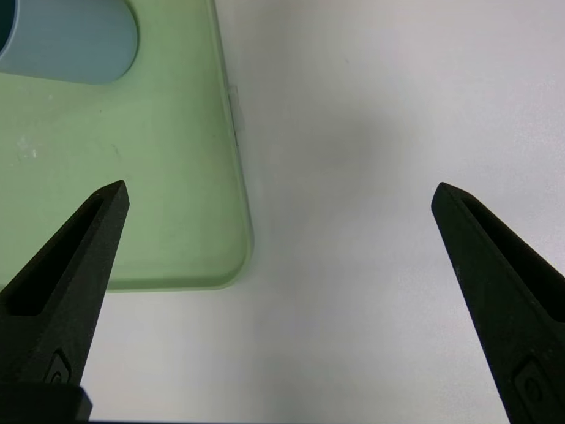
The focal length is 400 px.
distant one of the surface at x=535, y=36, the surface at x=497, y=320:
the surface at x=535, y=36
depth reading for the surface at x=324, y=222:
26.5 centimetres
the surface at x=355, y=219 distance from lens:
25.9 centimetres
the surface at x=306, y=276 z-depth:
27.4 centimetres
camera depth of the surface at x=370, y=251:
25.9 centimetres
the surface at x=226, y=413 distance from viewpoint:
31.3 centimetres
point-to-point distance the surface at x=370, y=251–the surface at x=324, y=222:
3.4 centimetres
